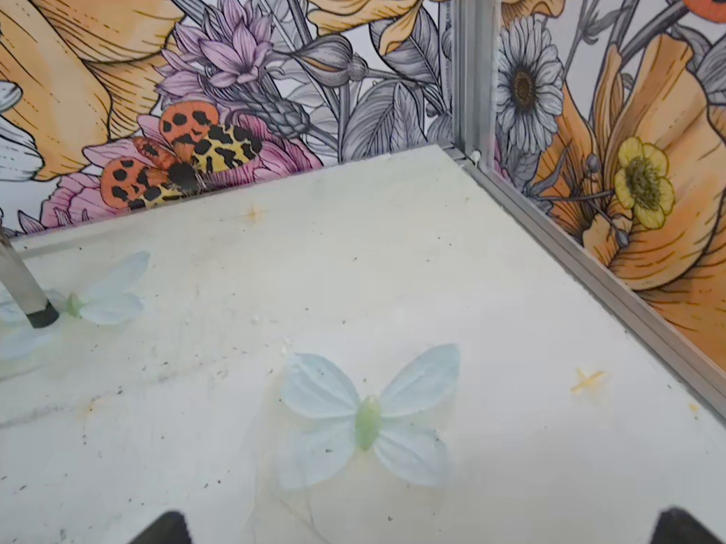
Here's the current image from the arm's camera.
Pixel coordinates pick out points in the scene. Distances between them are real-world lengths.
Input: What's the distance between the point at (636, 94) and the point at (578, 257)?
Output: 14.4 centimetres.
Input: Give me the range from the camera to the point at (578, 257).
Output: 40.8 centimetres.
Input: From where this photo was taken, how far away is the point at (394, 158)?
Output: 48.6 centimetres.
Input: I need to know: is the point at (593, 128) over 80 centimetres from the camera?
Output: No.
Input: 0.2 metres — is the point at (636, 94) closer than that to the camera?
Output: No.
